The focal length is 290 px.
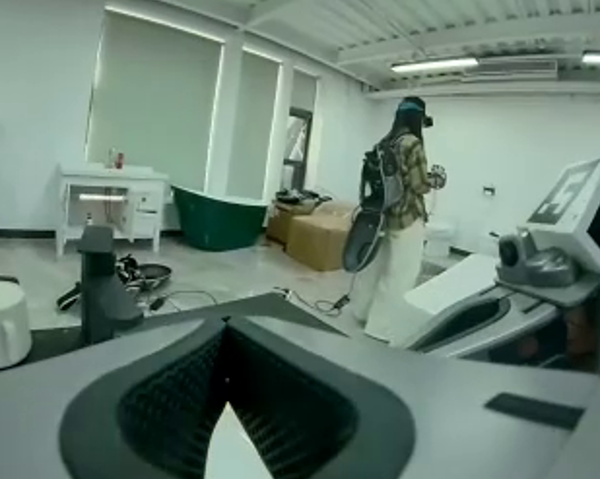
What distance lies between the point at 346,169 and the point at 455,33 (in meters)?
2.875

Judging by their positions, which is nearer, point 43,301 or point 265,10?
point 43,301

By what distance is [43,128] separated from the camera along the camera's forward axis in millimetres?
1967

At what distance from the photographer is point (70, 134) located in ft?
7.187

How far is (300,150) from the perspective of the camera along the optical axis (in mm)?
4781

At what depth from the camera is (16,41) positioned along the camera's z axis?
1470mm

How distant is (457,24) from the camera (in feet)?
9.440

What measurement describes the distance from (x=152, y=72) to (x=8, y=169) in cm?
191.1

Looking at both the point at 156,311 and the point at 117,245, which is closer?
the point at 156,311

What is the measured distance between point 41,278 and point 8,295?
6.779ft

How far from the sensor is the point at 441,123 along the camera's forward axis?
4.744 metres

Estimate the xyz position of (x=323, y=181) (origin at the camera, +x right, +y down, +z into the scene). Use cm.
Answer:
(41.9, -98.9, 507.9)

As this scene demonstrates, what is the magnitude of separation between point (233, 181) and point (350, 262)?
2.500 meters

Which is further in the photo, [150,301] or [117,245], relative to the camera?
[117,245]

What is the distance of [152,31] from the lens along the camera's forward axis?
2481 millimetres

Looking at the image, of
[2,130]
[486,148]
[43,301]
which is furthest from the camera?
[486,148]

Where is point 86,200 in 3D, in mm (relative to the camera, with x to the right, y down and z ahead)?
(-2155, -325, 2453)

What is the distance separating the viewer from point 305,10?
289.0 centimetres

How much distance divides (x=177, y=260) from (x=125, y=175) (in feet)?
3.178

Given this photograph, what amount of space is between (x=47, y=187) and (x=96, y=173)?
69.9cm

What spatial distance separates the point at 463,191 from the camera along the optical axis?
4.722m

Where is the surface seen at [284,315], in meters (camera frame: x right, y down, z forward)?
(-0.029, 0.158, 0.622)

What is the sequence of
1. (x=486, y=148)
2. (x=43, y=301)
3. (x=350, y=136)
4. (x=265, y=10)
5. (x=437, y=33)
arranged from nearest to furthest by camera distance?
(x=43, y=301) → (x=265, y=10) → (x=437, y=33) → (x=486, y=148) → (x=350, y=136)
